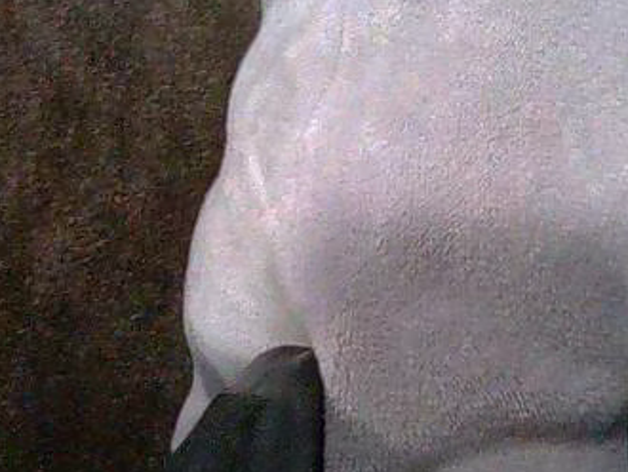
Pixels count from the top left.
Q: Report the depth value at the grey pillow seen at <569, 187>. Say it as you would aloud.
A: Nine centimetres
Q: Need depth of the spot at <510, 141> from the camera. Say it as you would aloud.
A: Ten centimetres
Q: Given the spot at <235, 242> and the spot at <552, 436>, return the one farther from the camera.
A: The spot at <235, 242>
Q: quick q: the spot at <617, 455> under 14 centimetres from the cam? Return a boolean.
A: True
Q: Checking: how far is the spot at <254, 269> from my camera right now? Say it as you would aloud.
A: Ten centimetres
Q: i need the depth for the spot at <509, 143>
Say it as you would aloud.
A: Nine centimetres
